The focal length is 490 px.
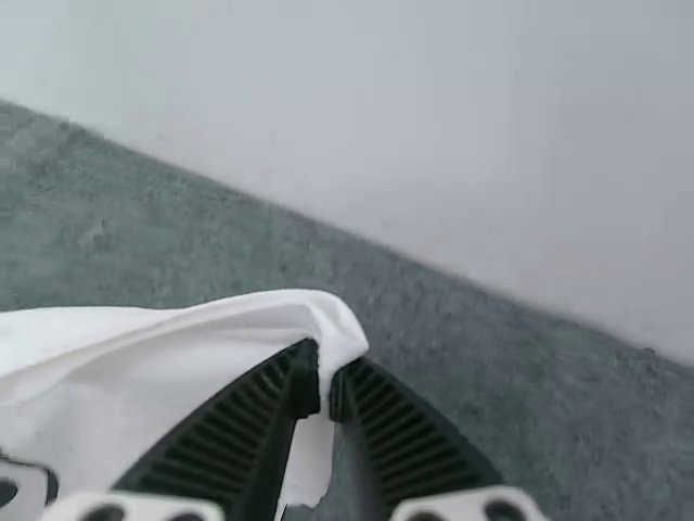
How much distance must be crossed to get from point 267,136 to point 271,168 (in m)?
0.026

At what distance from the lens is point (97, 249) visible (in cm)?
32.0

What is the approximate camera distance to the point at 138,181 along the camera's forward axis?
1.163 feet

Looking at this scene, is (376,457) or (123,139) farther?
(123,139)

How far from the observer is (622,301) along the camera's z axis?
1.134 feet

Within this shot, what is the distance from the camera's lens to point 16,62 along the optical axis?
1.215 feet

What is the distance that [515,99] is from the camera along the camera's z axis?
27.1 cm

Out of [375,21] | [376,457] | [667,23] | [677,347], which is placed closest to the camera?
[376,457]

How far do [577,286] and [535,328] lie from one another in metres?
0.042

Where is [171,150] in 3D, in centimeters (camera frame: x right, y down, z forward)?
(-14.0, -8.3, 37.0)

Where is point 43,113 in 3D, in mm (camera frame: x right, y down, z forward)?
(-239, -113, 374)

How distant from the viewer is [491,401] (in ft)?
1.034

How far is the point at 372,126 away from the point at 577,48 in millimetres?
124

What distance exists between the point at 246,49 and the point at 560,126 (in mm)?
192

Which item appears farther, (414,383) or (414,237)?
(414,237)

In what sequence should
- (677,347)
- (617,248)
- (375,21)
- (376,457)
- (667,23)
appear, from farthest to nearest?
(677,347), (617,248), (375,21), (667,23), (376,457)

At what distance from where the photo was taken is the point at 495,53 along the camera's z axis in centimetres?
25.7

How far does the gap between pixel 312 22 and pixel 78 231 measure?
201 millimetres

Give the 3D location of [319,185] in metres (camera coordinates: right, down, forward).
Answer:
(-0.029, -0.057, 0.368)

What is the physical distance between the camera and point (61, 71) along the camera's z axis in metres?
0.365

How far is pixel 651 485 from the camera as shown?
306 mm

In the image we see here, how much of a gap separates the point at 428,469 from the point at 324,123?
10.86 inches
